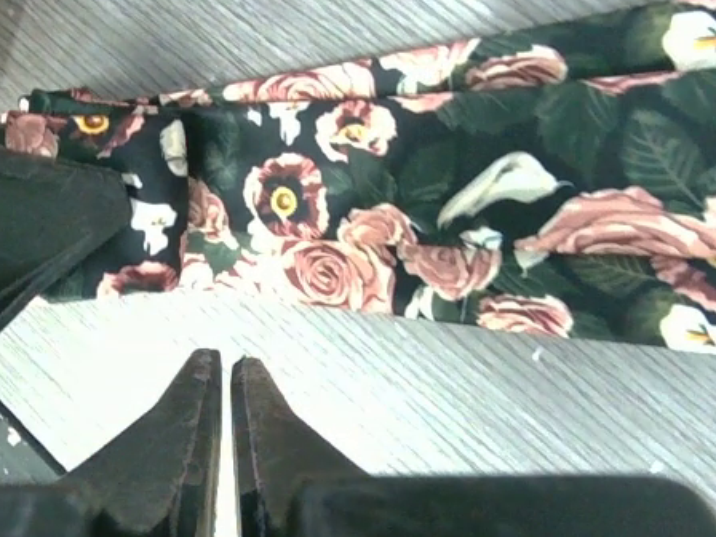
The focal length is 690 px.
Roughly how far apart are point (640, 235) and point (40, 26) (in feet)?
0.534

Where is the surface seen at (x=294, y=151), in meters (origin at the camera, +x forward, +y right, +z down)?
(0.157, -0.015, -0.027)

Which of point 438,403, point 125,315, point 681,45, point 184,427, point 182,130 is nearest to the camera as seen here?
point 184,427

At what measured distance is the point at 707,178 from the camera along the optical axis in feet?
0.415

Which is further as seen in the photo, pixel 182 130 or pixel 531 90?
pixel 182 130

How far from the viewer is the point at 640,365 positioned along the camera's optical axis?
15.6cm

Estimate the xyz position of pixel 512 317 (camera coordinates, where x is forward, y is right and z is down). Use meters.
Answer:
(0.152, 0.031, 0.010)

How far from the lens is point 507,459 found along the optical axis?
0.177 metres

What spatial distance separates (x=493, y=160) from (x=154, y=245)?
0.076 meters

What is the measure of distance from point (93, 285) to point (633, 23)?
120 millimetres

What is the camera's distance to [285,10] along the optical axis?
0.158 meters

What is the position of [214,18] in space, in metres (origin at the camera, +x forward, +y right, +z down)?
(0.165, -0.035, -0.061)

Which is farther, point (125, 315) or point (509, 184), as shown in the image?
point (125, 315)

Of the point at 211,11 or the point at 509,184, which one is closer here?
the point at 509,184

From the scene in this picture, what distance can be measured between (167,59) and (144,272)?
0.058 meters

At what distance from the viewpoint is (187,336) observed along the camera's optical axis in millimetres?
207

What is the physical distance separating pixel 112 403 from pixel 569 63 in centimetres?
18.0

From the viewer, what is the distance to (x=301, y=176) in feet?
0.518

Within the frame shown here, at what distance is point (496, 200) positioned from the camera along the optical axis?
0.464 ft

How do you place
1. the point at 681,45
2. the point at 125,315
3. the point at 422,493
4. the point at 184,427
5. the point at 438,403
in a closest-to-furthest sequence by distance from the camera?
1. the point at 422,493
2. the point at 184,427
3. the point at 681,45
4. the point at 438,403
5. the point at 125,315

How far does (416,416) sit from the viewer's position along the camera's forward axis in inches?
7.22

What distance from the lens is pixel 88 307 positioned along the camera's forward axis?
0.221 m
